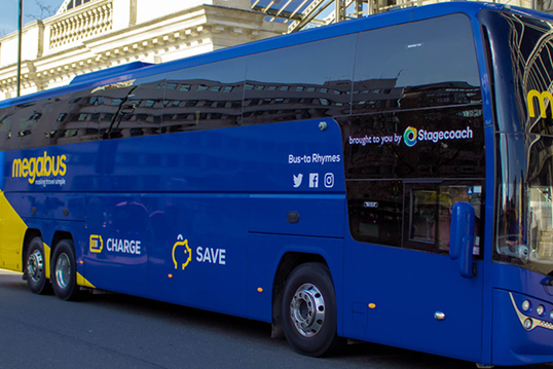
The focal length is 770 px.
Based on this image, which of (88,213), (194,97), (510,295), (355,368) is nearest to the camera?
(510,295)

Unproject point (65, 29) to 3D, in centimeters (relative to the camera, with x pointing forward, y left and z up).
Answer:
(2767, 772, 568)

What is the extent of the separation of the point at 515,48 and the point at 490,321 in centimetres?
255

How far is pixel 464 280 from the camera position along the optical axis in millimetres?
7293

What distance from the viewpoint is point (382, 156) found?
26.6 feet

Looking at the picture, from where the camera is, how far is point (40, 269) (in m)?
15.1

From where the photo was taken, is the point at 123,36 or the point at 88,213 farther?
the point at 123,36

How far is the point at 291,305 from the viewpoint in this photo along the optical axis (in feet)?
30.2

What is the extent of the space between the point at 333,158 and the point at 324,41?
1450 millimetres

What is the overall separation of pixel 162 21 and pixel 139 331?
41.7ft

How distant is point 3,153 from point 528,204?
12538mm

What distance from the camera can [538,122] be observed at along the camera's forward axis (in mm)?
7208

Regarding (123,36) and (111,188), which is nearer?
(111,188)

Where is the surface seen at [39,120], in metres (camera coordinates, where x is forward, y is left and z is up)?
(15.15, 4.75, 1.28)

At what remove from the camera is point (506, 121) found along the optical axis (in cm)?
707

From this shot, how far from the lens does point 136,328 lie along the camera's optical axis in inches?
432

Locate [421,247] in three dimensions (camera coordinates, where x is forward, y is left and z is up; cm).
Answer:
(769, -144, -62)

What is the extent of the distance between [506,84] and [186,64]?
18.2 ft

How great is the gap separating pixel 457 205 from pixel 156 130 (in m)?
5.87

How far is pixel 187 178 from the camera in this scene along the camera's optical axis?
11.0 m

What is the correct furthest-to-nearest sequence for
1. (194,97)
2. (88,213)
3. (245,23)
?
(245,23), (88,213), (194,97)

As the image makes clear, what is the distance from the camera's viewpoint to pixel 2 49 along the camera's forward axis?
32.2m

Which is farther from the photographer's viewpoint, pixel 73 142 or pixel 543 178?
pixel 73 142
